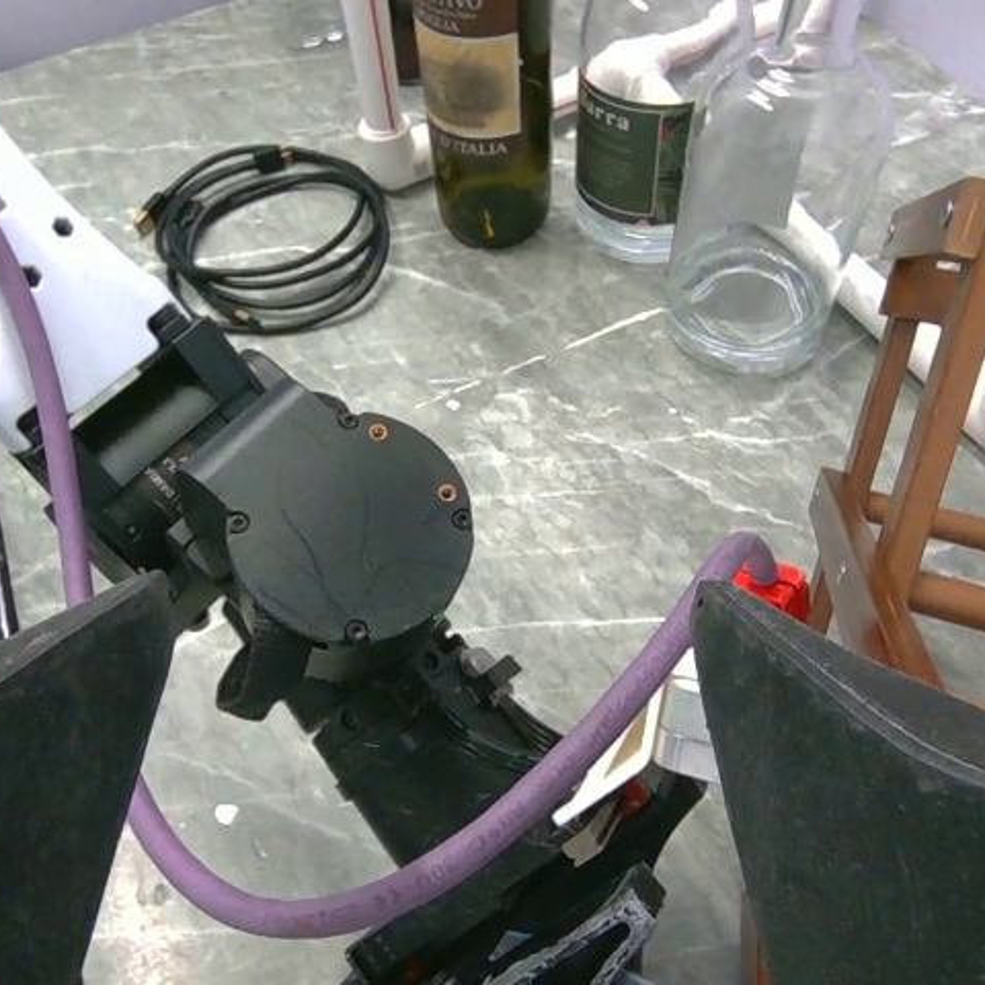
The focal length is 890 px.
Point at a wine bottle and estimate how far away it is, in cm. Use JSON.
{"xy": [479, 163], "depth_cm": 51.9}
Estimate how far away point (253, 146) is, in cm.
64.1
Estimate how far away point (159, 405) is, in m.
0.262
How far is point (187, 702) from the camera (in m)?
0.419
